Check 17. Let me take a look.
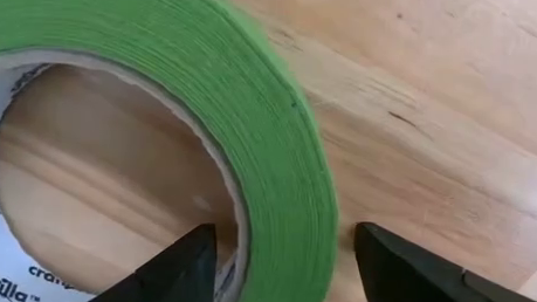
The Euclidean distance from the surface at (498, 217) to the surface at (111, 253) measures 5 inches.
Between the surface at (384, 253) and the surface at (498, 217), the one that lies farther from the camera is the surface at (498, 217).
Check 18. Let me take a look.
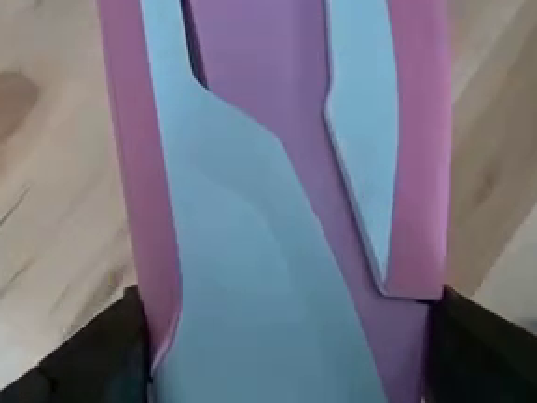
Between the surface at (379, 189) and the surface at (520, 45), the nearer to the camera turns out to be the surface at (379, 189).
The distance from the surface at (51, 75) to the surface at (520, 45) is 6 inches.
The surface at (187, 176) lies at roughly 3 inches from the camera.
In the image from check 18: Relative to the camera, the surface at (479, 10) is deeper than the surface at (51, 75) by 1 inch.
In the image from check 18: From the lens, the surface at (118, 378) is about 3 inches away.
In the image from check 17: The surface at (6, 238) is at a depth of 5 inches.
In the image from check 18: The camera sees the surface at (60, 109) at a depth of 7 inches.
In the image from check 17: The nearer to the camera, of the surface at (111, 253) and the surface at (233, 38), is the surface at (233, 38).
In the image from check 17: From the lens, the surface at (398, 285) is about 3 inches away.
